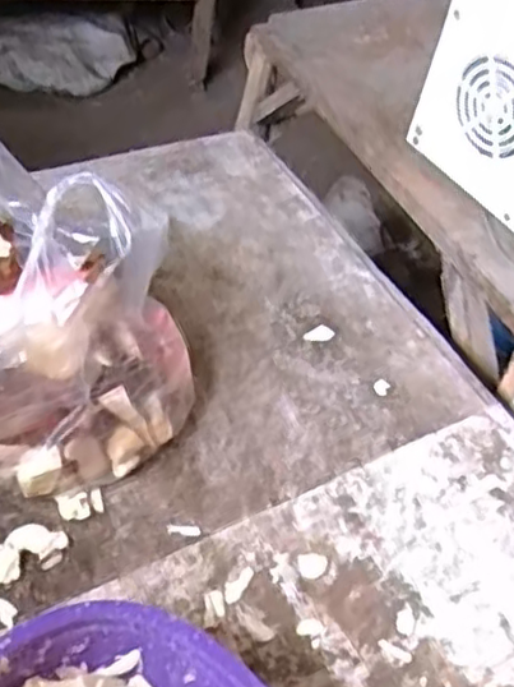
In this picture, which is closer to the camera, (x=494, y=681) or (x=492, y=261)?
(x=494, y=681)

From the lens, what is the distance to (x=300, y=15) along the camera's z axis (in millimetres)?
1164

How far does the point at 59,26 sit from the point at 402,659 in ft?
5.893

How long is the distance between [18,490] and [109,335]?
0.139m

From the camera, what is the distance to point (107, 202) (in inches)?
20.68

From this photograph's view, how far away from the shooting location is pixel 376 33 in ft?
3.716

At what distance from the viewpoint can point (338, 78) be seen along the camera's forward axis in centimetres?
102.9

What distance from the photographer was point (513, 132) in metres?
0.809

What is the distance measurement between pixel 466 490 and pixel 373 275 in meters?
0.247

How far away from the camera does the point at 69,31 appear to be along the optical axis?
6.530 ft

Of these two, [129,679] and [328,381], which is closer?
[129,679]

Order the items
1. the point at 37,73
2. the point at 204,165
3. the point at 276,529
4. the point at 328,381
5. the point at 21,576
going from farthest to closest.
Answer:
1. the point at 37,73
2. the point at 204,165
3. the point at 328,381
4. the point at 276,529
5. the point at 21,576

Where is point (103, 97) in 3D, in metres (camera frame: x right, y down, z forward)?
(-0.393, -0.631, 2.079)

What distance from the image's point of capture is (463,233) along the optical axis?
0.855 meters

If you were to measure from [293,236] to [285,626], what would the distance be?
1.340 ft

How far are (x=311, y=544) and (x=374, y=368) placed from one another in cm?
18.8

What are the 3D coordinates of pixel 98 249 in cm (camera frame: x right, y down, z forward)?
(-11.0, -6.5, 56.9)

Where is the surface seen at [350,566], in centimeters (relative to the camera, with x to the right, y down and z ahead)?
(6.8, 16.3, 62.9)

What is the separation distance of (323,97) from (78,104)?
1218 mm

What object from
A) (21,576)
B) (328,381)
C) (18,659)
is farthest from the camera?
(328,381)

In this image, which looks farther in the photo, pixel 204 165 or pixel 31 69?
pixel 31 69

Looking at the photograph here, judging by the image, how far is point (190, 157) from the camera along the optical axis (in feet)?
3.025

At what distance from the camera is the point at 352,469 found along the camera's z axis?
2.240 ft
